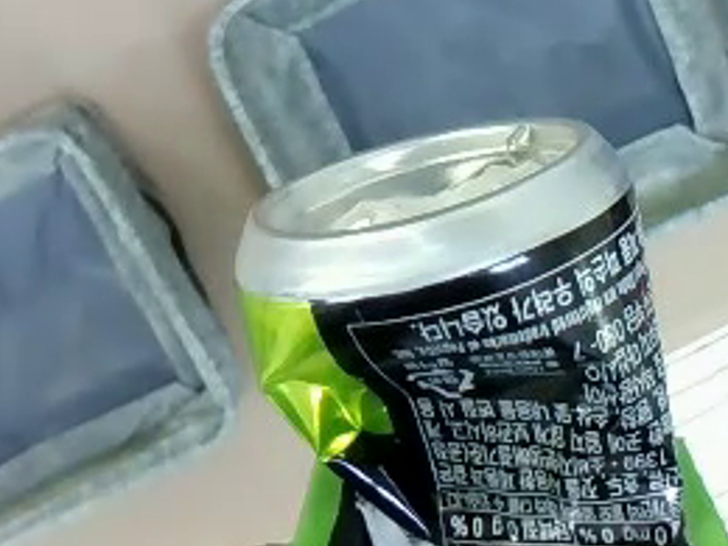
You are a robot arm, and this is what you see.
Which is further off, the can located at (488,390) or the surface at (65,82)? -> The surface at (65,82).
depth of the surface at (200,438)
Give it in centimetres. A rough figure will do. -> 61 cm.
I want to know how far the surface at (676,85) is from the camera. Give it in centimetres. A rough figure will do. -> 61 cm.
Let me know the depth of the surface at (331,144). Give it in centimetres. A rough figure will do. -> 62 cm.
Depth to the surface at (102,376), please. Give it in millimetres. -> 658 mm.
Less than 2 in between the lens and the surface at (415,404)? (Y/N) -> N.
